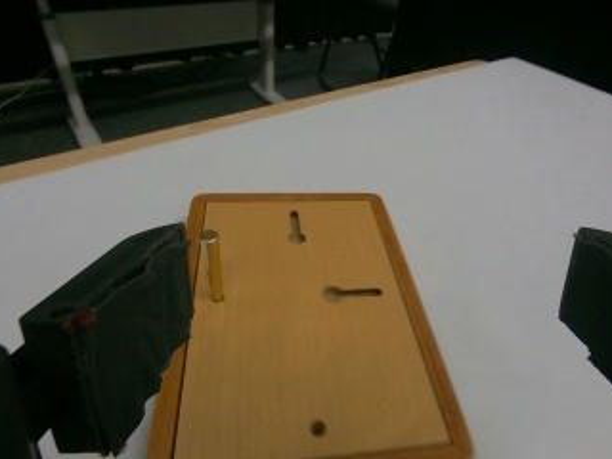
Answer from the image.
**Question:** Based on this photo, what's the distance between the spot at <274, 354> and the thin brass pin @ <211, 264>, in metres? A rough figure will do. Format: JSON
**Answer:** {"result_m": 0.05}

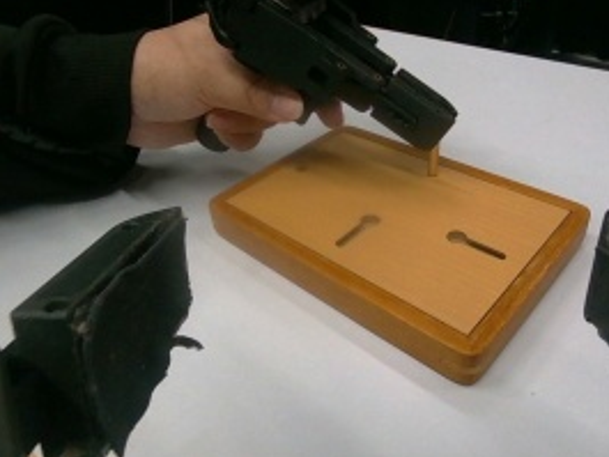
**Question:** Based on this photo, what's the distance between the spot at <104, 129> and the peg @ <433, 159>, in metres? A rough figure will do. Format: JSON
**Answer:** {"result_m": 0.20}

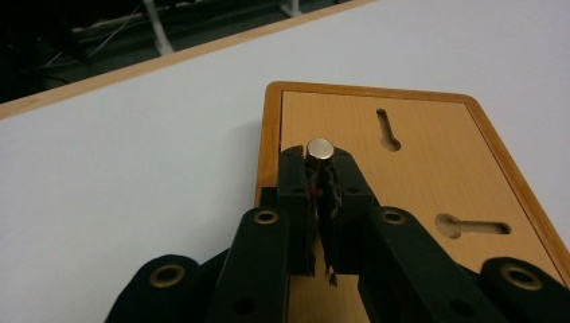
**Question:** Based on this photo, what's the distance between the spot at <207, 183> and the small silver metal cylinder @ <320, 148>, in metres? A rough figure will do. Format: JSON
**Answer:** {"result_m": 0.09}

